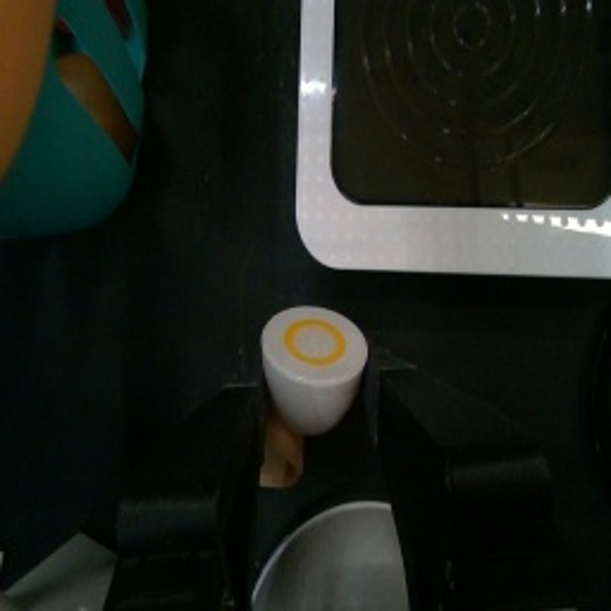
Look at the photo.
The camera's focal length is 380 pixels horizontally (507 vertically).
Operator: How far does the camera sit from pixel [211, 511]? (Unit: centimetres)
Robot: Roughly 6.9cm.
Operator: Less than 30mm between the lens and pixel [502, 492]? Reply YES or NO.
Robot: NO.
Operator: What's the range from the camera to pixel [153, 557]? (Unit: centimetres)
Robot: Depth: 6.9cm.
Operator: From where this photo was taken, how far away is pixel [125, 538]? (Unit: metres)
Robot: About 0.069m from the camera.
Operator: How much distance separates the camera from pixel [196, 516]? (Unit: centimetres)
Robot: 6.9cm or so.
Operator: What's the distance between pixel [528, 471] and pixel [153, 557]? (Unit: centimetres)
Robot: About 7.3cm, straight-line.
